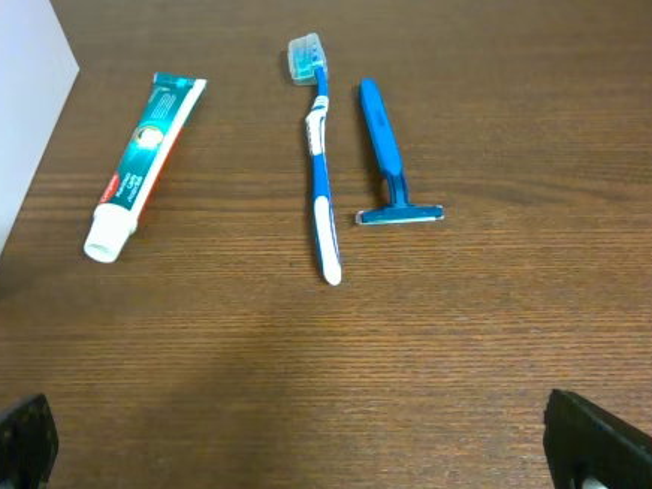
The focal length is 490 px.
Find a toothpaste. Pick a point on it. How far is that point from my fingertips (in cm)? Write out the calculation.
Where the fingertips would meet: pixel (286, 421), depth ≈ 9.5 cm
Toothpaste: pixel (177, 90), depth ≈ 31.1 cm
Forward = object depth - fingertip depth = 31.1 - 9.5 = 21.6 cm
Right of the fingertips ≈ -7.0 cm
Down from the fingertips ≈ -13.3 cm
Straight-line distance = √(forward² + right² + down²) = √(21.6² + (-7.0)² + (-13.3)²) = 26.3 cm
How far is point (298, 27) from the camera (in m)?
0.368
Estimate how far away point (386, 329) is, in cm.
22.1
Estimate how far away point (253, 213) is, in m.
0.264
